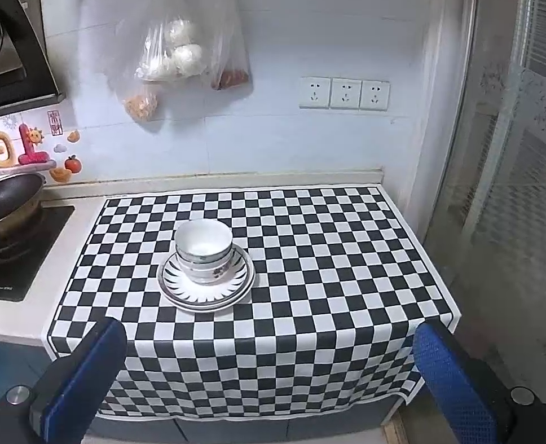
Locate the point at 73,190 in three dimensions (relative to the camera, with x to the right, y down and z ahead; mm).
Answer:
(-608, -93, 935)

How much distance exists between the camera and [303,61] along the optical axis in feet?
2.60

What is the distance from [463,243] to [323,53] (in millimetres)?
584

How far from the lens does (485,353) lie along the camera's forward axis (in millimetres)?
663

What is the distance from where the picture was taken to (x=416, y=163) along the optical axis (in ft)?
2.81

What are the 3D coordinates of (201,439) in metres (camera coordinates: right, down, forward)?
(-0.221, 0.682, 0.922)

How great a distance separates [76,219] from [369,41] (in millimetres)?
904

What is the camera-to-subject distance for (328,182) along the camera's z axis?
1.00 m

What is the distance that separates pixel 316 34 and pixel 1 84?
32.08 inches

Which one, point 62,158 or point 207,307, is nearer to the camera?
point 207,307

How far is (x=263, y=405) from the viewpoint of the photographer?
0.70 meters

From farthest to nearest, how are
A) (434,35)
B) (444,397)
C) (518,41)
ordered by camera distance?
(434,35)
(518,41)
(444,397)

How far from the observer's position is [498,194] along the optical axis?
0.63 m

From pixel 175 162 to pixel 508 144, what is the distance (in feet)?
2.72

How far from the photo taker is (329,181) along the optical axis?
1000 millimetres

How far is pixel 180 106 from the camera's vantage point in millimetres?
837

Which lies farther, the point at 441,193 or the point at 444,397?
the point at 441,193

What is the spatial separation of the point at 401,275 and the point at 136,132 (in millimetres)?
752

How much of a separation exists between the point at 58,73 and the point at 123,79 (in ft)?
0.67

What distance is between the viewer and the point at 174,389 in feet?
2.08

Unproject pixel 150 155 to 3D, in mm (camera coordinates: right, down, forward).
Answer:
(-340, -184, 914)

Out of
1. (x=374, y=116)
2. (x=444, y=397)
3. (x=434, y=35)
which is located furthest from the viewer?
(x=374, y=116)
